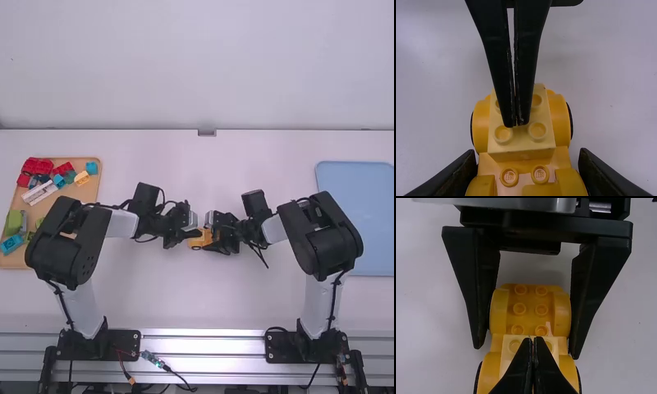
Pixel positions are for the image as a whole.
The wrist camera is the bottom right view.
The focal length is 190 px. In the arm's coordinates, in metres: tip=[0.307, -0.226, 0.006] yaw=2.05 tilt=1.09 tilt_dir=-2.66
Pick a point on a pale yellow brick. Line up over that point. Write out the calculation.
Pale yellow brick: pixel (513, 348)
Where the gripper would land: (531, 367)
Gap right in the picture ≈ -0.010 m
Gap up in the picture ≈ 0.003 m
Picture right, in the arm's axes = (cos(yaw), sin(yaw)) = (cos(2.05), sin(2.05)) = (-0.461, 0.887)
Picture up, in the arm's axes = (-sin(yaw), cos(yaw)) = (-0.887, -0.461)
Move = gap right · picture right + gap up · picture up = -0.010 · (-0.461, 0.887) + 0.003 · (-0.887, -0.461) = (0.002, -0.010) m
Goal = tip + move = (0.307, -0.226) + (0.002, -0.010) = (0.309, -0.236) m
Length of the move = √(0.002² + (-0.010)²) = 0.010 m
Lined up already (within 0.02 m)? 0.010 < 0.02, so yes
